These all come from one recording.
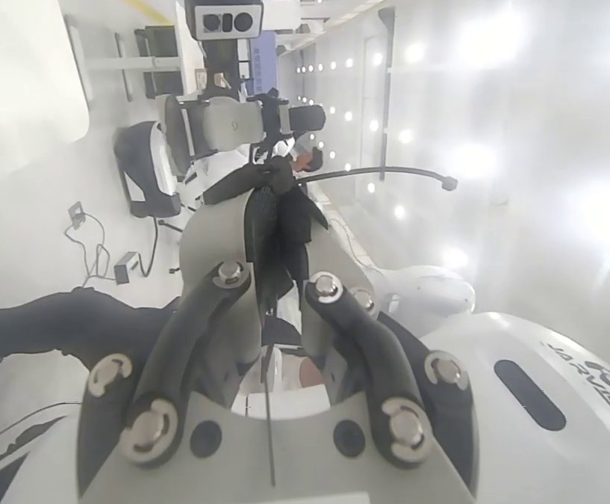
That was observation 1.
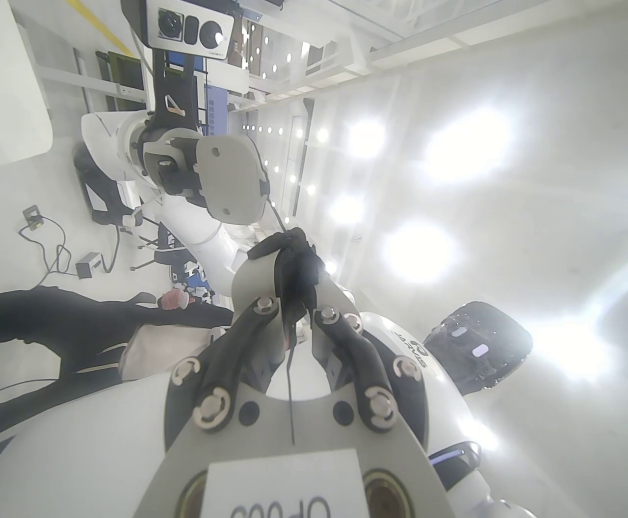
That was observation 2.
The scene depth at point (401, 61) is 4.260 m.
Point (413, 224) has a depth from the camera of 4.119 m.
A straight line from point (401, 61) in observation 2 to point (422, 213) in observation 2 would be 3.057 m long.
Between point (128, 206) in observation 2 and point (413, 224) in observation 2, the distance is 4.231 m.
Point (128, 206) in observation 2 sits 1.854 m from the camera.
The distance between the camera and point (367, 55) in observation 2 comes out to 4.725 m.
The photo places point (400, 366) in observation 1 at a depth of 0.078 m.
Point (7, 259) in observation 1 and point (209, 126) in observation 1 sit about 1.377 m from each other.
